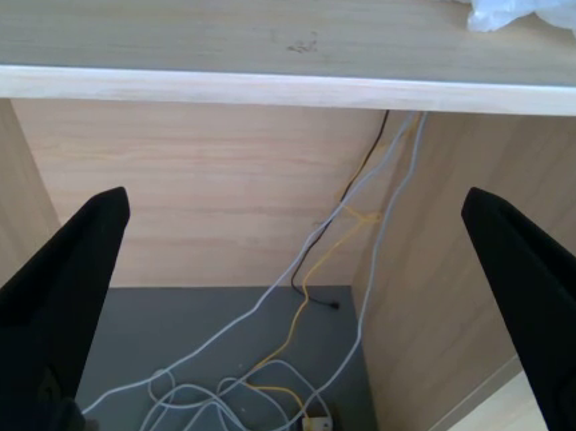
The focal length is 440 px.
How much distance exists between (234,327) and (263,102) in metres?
0.958

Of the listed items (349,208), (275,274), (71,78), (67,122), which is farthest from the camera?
(275,274)

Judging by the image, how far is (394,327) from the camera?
946 mm

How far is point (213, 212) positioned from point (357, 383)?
0.550 metres

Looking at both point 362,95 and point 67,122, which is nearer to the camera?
point 362,95

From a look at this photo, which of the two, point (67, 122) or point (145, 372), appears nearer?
point (67, 122)

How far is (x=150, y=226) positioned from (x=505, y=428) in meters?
0.803

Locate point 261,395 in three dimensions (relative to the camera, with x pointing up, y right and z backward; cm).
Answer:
(-43.3, -6.6, -104.2)

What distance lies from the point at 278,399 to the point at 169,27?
960 mm

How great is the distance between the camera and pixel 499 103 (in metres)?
0.267

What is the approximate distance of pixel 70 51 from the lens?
9.21 inches

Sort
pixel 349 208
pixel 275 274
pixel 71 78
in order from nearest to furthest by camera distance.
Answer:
pixel 71 78 < pixel 349 208 < pixel 275 274

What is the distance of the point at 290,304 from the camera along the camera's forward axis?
1181mm

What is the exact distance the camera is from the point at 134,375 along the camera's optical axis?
102.6 centimetres

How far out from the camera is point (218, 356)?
1079 millimetres

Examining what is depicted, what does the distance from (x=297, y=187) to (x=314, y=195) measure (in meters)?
0.046

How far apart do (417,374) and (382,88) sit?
72.5cm

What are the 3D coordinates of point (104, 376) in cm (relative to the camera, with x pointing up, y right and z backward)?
(-38.5, -43.6, -101.5)

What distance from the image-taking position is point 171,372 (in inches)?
41.07

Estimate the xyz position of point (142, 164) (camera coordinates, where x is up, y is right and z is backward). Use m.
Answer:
(0.102, -0.299, -0.883)

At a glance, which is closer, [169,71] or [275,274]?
[169,71]

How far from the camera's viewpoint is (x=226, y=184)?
943mm

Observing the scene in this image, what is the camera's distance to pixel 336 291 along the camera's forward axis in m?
1.232
